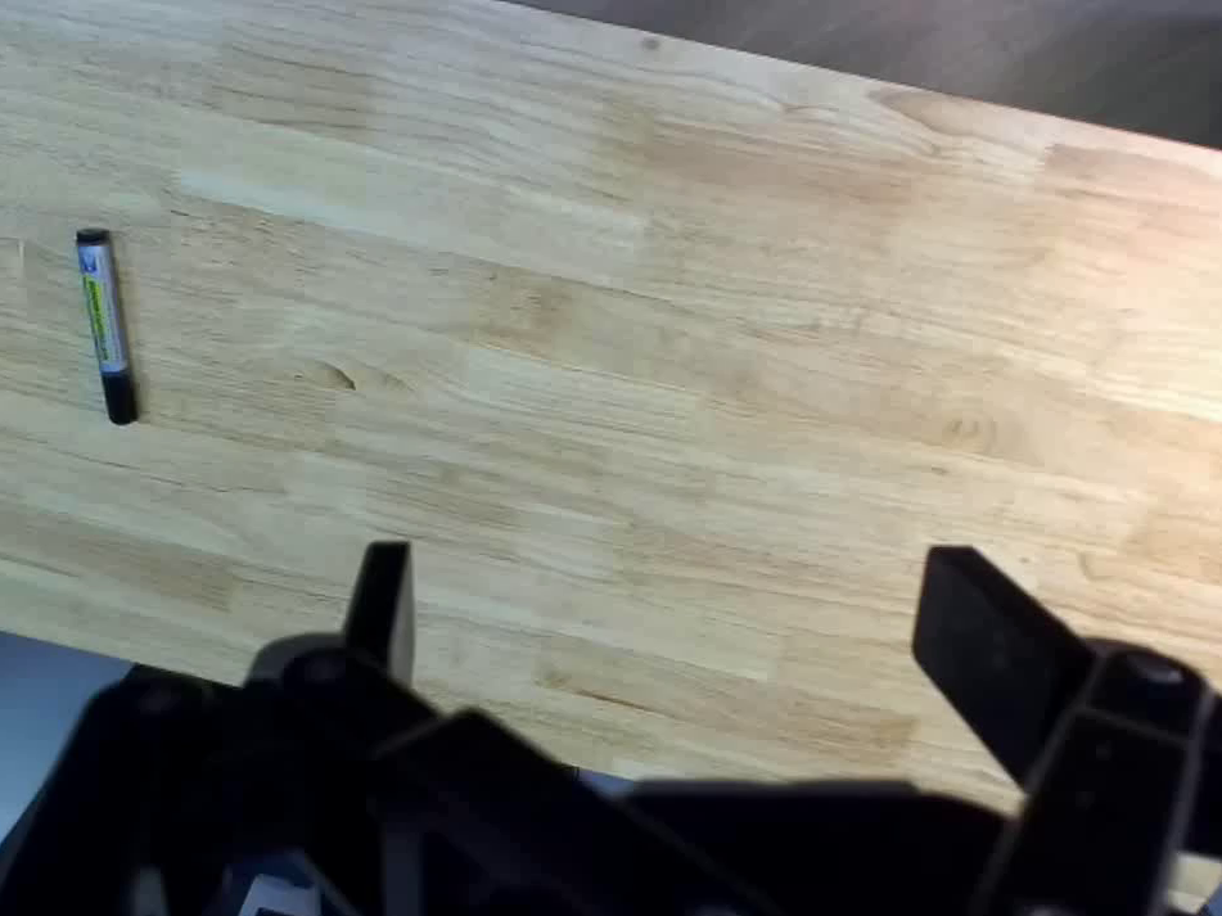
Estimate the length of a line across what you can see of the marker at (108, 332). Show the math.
Actual size ≈ 12.9 cm
Endpoints: (90, 229), (124, 424)
Size in the image = sqrt((124 - 90)^2 + (424 - 229)^2) = 198 px
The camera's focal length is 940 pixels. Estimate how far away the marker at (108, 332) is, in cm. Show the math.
Distance = focal length * actual size / size in the image = 940 * 12.9 / 198 = 61.2 cm
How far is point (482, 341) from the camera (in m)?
0.587
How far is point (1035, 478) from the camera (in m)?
0.580
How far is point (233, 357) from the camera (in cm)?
61.5
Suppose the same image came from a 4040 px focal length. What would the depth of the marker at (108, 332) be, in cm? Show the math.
Distance = focal length * actual size / size in the image = 4040 * 12.9 / 198 = 263.2 cm
